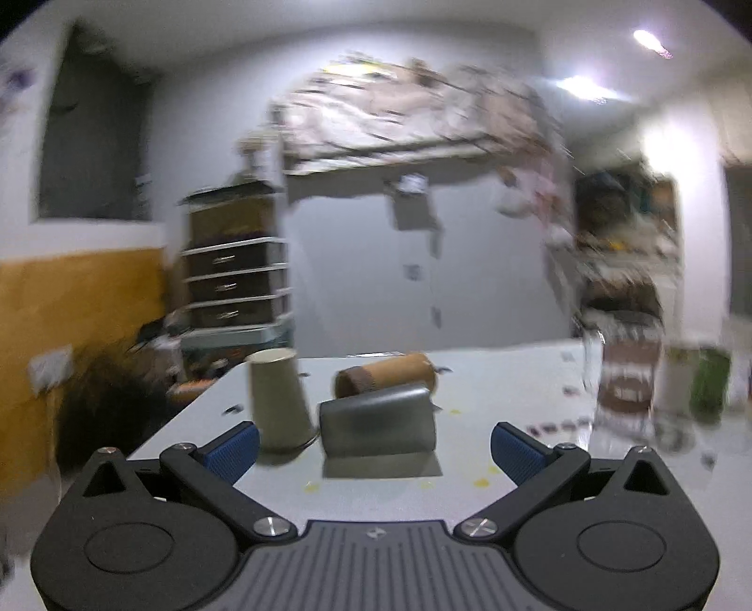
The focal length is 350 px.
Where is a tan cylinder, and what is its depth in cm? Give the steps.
Position in the image: (411, 368)
Edge pixels: (334, 378), (434, 372)
Size in the image = √((434 - 334)² + (378 - 372)²) = 100 px
Real size ≈ 13.6 cm
Depth = focal length · real size / size in the image = 350 · 13.6 / 100 = 47.6 cm
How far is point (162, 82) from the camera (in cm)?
110.8
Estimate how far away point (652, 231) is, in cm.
191.4
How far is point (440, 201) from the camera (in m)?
1.237
